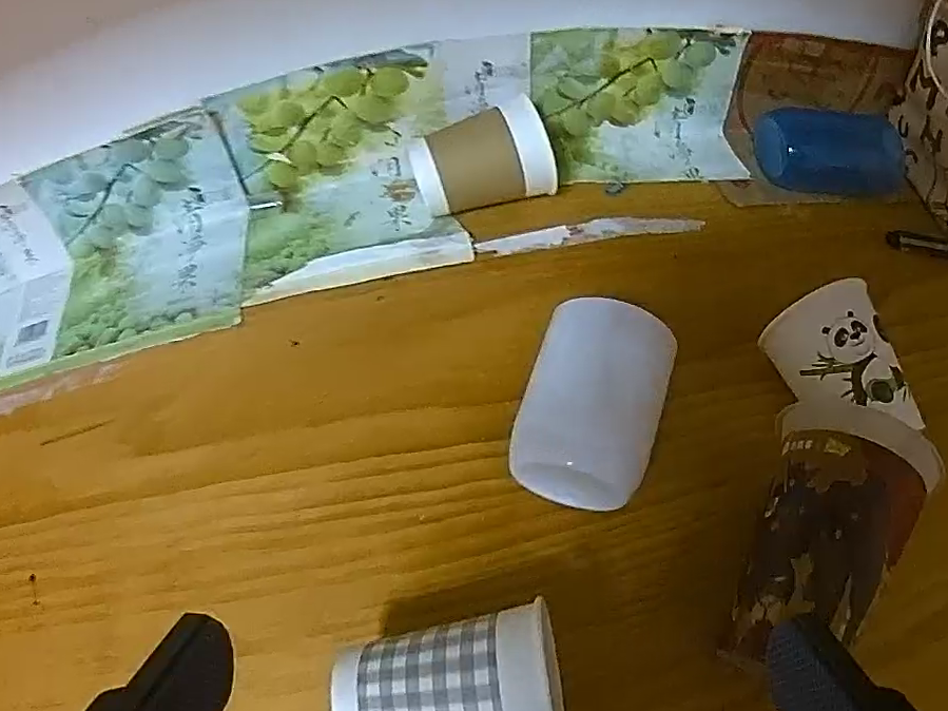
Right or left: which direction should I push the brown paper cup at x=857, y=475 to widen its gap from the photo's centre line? Right.
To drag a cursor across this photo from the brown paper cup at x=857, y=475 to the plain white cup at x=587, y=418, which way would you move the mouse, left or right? Left.
